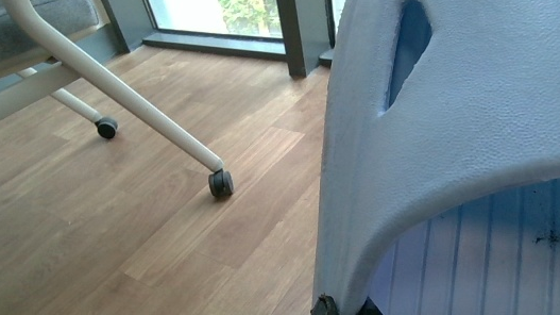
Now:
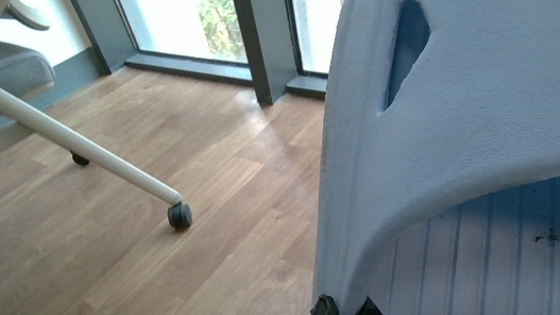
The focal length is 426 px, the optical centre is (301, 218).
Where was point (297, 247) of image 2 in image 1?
hidden
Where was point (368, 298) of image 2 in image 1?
on the gripper
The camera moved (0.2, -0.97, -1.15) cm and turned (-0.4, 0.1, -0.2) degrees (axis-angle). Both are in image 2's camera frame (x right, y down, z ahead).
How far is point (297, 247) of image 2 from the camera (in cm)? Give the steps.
Same point in image 1: hidden, so can't triangulate
Depth ≈ 81.0 cm
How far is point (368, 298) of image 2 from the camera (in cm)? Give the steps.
Same point in image 1: it moves with the camera, so can't triangulate
Depth ≈ 8.7 cm
